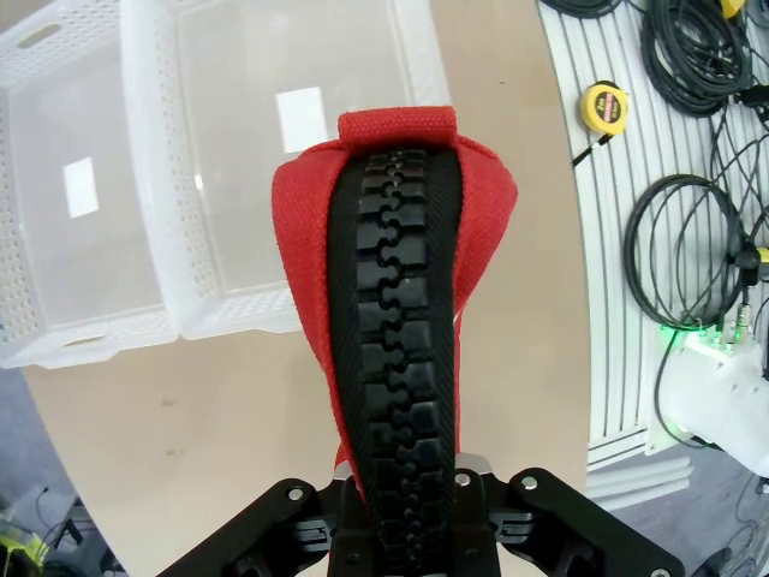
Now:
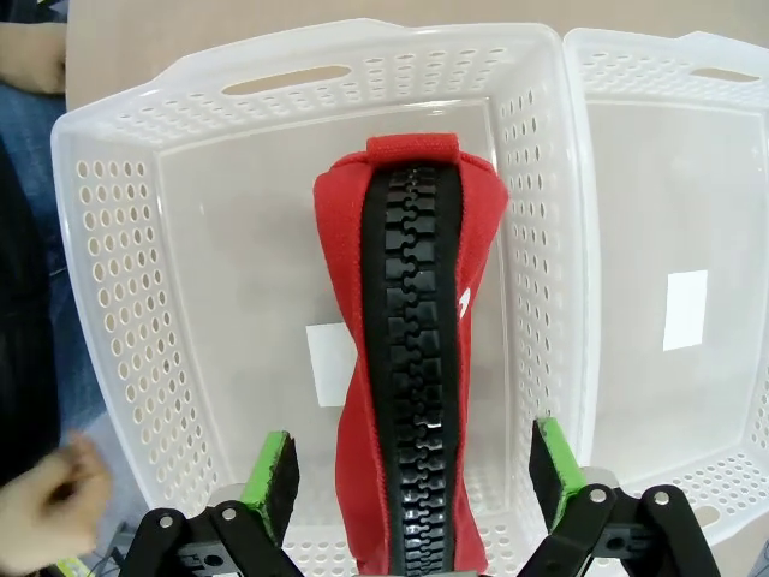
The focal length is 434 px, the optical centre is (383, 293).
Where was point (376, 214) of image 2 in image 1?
moved
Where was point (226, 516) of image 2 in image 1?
on the gripper
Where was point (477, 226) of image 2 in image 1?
moved
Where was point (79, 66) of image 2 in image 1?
out of view
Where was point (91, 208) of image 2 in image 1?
out of view
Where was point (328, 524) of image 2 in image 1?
[84, 316]
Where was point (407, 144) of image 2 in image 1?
moved
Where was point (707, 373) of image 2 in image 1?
hidden
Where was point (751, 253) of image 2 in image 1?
[376, 68]
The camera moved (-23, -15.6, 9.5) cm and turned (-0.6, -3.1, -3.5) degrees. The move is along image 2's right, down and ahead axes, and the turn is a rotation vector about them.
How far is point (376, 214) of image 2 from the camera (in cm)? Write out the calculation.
Same point in image 1: it moved, so can't triangulate
Estimated depth ≈ 12.4 cm
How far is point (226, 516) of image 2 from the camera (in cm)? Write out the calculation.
Same point in image 1: it moves with the camera, so can't triangulate
Estimated depth ≈ 9.7 cm
